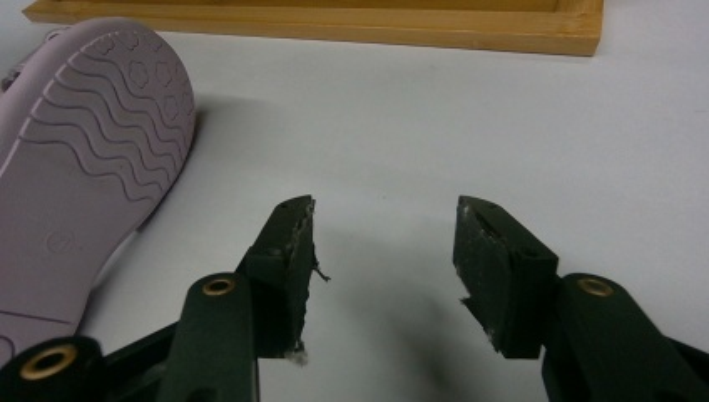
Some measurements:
Operator: please estimate depth for the point at <82, 99>
Robot: approx. 126 millimetres
Operator: Is the point at <132, 86> farther from the camera than the point at <271, 134>, or is it the other way around?
Robot: the point at <271, 134>
Operator: I'd like to know which is nearer the camera: the point at <111, 74> or the point at <525, 111>.
Robot: the point at <111, 74>
Operator: Estimate the real-world distance between the point at <691, 96> and the point at <271, 134>.
Robot: approx. 182 millimetres
Operator: Between the point at <82, 99> and the point at <525, 111>, how far is it?
Robot: approx. 173 millimetres
Operator: Estimate the distance from the camera to the point at <691, 96>.
Robot: approx. 146 millimetres
